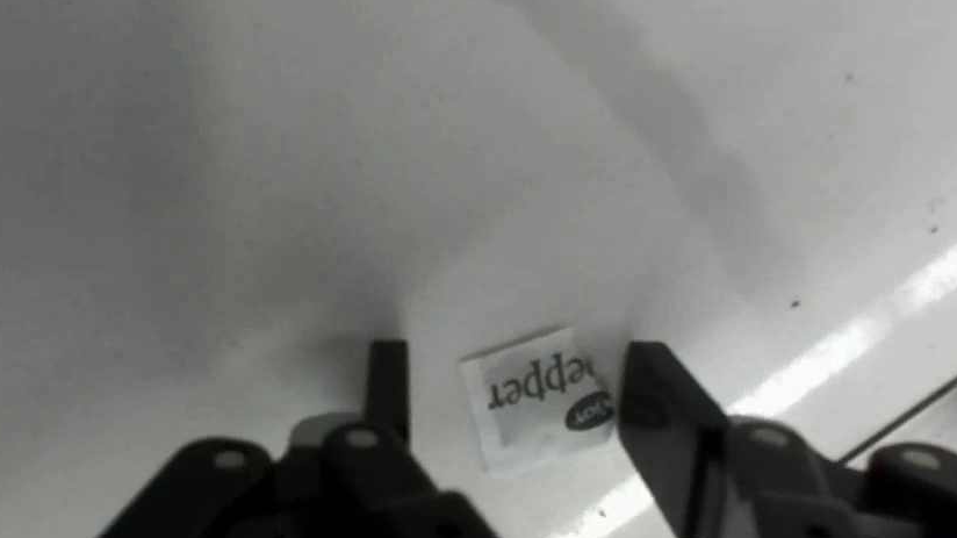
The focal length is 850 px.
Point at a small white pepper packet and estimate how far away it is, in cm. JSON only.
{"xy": [535, 408], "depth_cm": 17.1}
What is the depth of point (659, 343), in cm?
16.2
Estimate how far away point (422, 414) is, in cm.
16.9
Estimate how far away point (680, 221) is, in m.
0.17
